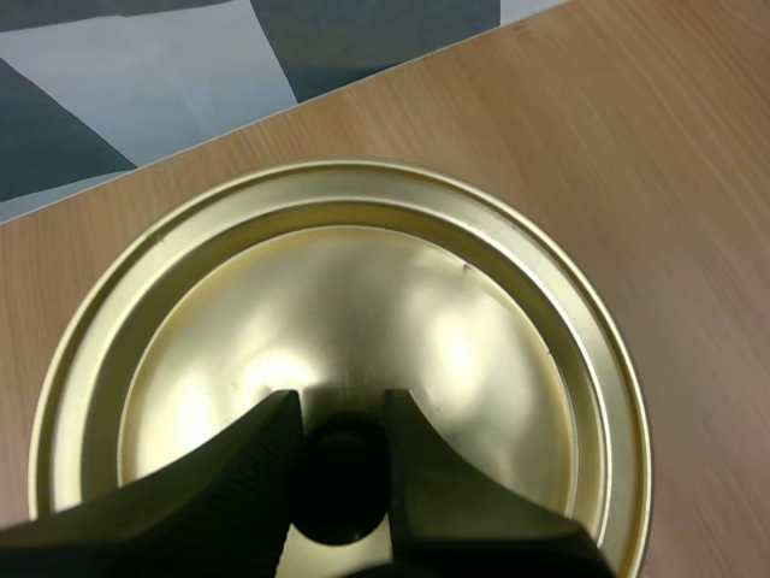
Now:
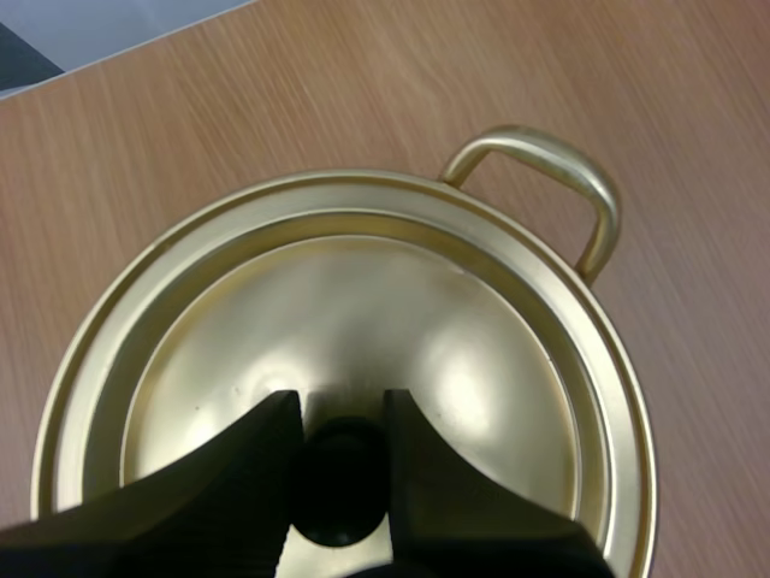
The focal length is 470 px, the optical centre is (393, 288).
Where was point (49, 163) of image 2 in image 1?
[127, 231]
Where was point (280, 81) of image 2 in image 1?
hidden
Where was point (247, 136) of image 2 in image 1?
hidden
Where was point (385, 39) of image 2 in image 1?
[378, 136]
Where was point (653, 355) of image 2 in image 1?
hidden
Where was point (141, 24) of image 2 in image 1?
[197, 129]
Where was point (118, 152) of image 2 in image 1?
hidden
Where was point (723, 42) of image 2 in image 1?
[630, 133]
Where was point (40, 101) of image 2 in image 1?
[123, 187]
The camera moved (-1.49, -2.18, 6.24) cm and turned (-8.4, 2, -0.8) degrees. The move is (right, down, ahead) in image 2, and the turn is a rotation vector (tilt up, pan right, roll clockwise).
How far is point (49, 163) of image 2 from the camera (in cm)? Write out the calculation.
Match in image 1: (127, 231)
Lens distortion: small
Corrected for the turn = (127, 231) rotated by (8.4, -2, 0.8) degrees = (98, 153)
Parallax in x = 98 − 49 = 49 px
Pixels from centre = 98 − 393 = -295 px
Depth = (focal length × move right − pixels from centre × move ahead) / parallax = (470 × (-1.49) − (-295) × 6.24) / 49 = (-700.3 − (-1840.8)) / 49 = 1140.5 / 49 = 23.3 cm
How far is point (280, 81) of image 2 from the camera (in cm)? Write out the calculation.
Match in image 1: hidden, so can't triangulate
Depth ≈ 23.3 cm
